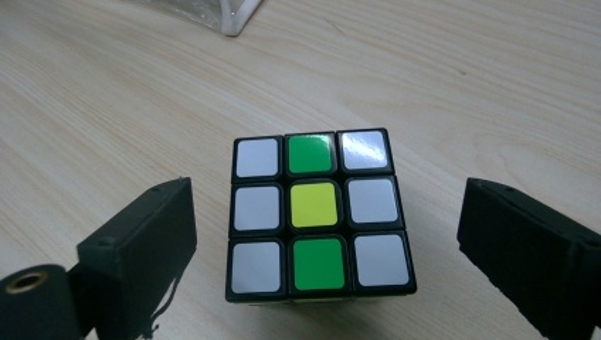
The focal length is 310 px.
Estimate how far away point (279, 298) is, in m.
0.089
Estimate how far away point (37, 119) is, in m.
0.197
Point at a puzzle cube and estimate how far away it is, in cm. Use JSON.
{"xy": [318, 248], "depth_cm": 9.4}
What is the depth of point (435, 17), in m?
0.214
